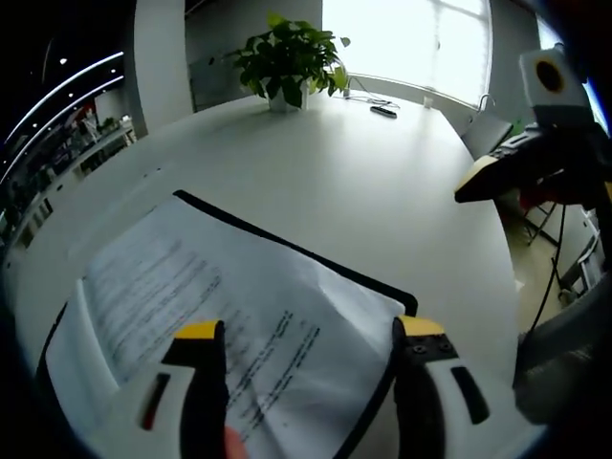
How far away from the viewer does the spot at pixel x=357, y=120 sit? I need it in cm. approx. 50.3 cm
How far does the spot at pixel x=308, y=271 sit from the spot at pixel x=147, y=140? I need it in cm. approx. 82.2 cm
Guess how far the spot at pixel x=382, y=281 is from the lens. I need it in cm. approx. 15.1 cm
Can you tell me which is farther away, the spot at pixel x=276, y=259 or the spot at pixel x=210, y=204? the spot at pixel x=210, y=204
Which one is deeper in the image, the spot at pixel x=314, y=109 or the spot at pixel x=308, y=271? the spot at pixel x=314, y=109
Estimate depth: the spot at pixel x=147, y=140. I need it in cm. approx. 53.3 cm
